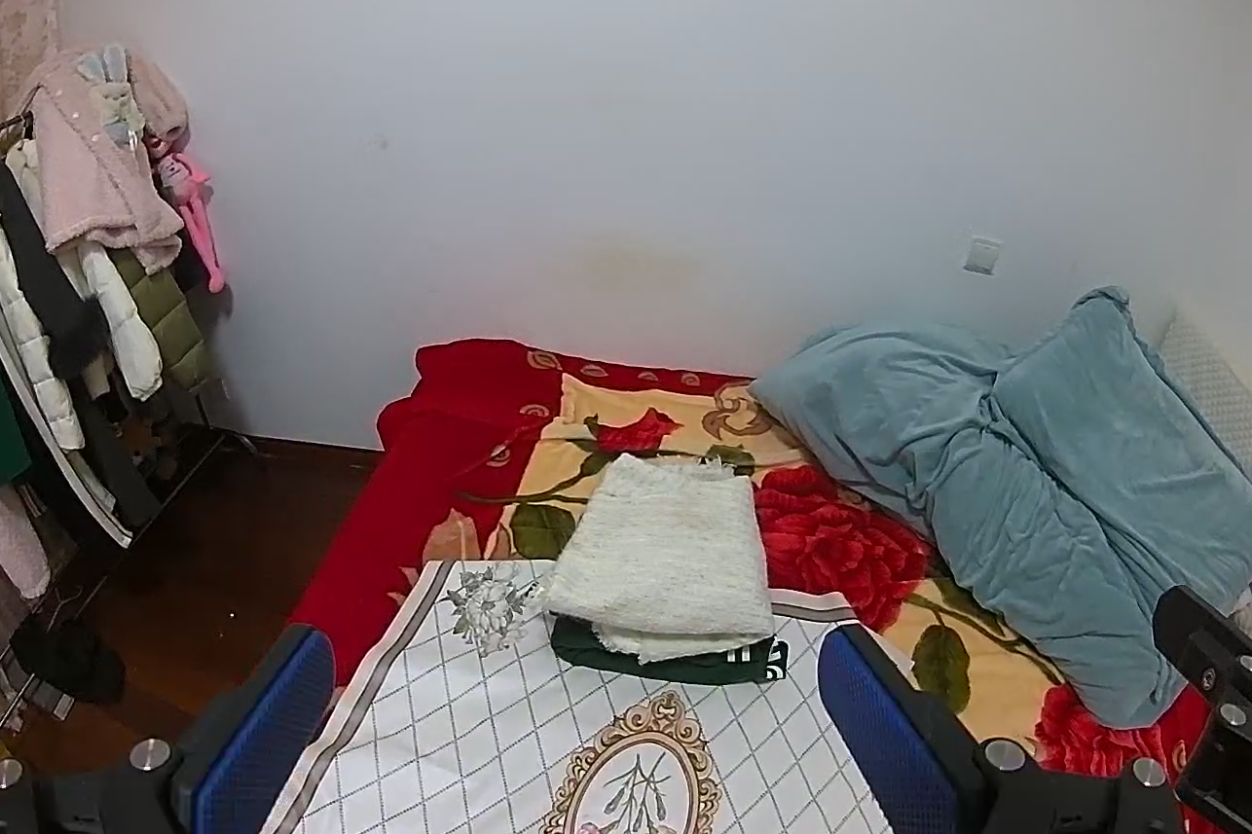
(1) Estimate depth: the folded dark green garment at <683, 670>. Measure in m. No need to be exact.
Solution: 0.83 m.
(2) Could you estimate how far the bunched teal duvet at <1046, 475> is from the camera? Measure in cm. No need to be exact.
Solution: 85 cm.
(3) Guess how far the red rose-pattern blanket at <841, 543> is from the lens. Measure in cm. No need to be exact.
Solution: 104 cm.
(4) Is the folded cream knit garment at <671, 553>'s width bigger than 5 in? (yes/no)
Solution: Yes.
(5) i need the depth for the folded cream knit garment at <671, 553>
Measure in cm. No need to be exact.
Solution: 79 cm.
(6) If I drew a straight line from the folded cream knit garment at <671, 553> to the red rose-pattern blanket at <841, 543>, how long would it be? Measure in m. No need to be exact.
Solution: 0.45 m.
